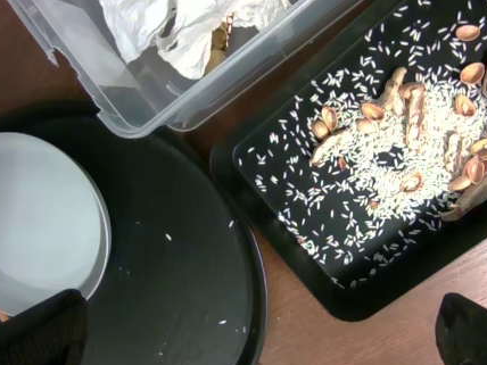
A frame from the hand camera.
The forward distance from the fingertips along the approach axis to the plate at (18,210) is 24.8 cm.
The plate at (18,210) lies to the gripper's left.
